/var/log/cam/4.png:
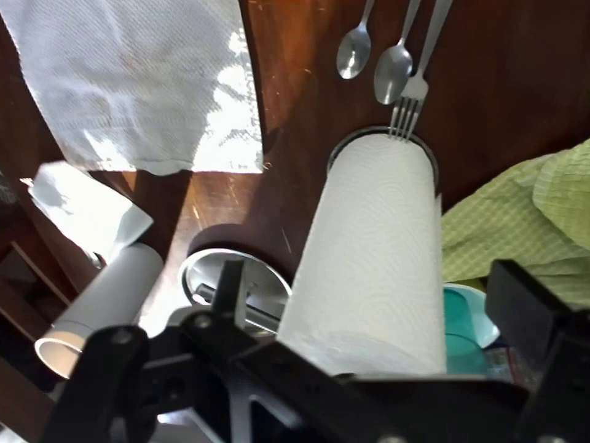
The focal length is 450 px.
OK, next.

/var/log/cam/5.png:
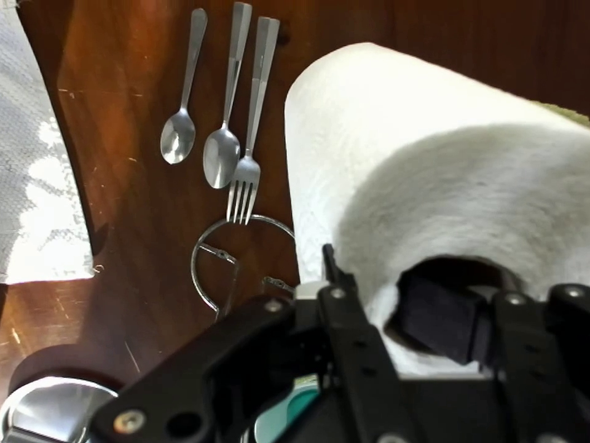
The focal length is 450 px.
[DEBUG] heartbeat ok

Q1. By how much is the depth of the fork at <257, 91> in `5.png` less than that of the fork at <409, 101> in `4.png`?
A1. 6.0 centimetres

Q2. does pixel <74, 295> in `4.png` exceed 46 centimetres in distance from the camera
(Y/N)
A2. Y

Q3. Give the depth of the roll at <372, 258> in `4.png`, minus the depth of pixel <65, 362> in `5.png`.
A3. -19.7 centimetres

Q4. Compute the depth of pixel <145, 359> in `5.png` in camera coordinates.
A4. 51.9 centimetres

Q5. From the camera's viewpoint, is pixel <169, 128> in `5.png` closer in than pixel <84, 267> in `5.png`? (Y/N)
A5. Y

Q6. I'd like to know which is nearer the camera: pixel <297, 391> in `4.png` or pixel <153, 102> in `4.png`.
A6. Pixel <297, 391> in `4.png`

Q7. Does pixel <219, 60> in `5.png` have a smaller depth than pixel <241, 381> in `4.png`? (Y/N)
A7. N

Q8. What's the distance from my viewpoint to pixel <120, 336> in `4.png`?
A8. 10.4 centimetres

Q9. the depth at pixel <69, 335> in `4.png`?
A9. 53.5 centimetres

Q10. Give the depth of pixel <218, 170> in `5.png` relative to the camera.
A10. 41.4 centimetres

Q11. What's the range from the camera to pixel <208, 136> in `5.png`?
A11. 41.4 centimetres

